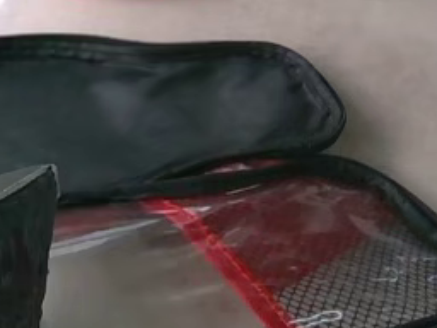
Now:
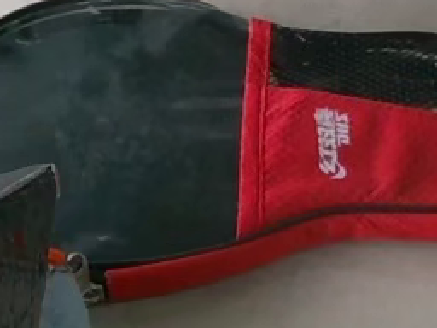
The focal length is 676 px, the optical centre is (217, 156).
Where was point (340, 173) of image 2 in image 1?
moved
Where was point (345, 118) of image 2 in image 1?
moved
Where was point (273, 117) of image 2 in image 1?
moved
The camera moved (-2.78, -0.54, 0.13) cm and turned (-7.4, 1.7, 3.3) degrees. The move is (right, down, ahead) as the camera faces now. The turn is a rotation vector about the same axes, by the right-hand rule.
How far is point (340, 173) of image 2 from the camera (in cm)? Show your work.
Same point in image 1: it moved, so can't triangulate
Depth by eye ≈ 27.5 cm
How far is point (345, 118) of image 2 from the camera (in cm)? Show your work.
Same point in image 1: it moved, so can't triangulate
Depth by eye ≈ 28.8 cm
